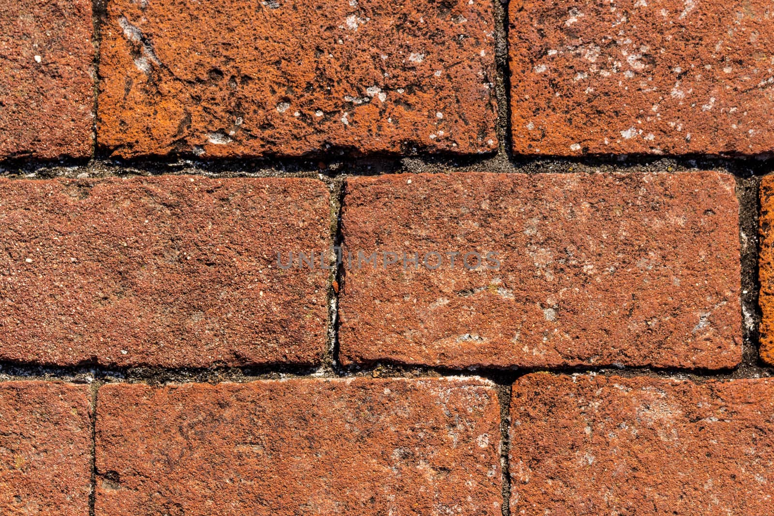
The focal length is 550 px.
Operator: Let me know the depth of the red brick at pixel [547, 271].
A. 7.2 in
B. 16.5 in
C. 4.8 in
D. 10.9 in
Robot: D
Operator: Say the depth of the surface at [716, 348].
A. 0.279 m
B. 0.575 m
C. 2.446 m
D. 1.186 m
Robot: A
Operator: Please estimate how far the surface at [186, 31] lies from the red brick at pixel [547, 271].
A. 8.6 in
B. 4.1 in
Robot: A
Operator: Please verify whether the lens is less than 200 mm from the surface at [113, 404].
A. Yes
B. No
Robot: B
